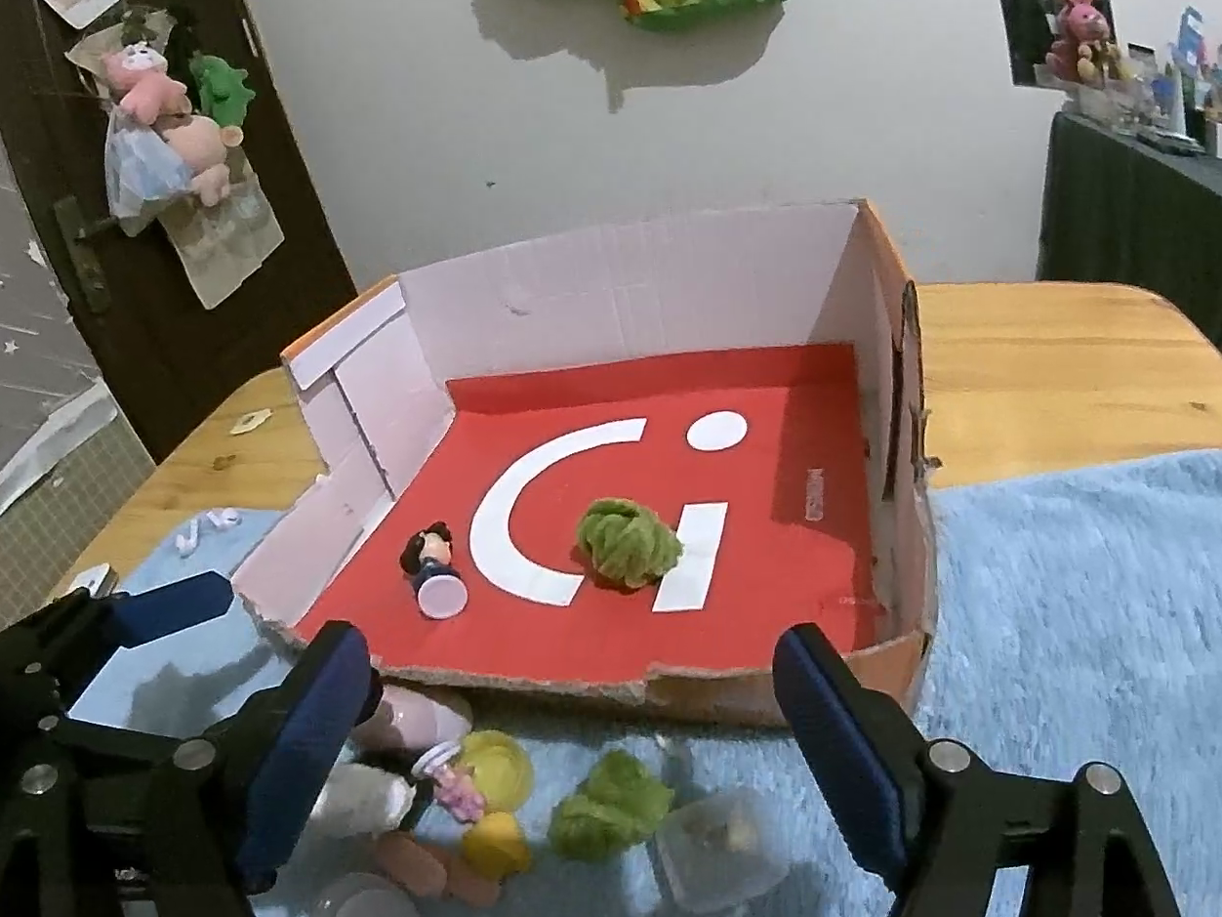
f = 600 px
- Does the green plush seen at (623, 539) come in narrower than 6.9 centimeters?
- Yes
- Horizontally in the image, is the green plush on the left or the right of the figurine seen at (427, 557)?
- Right
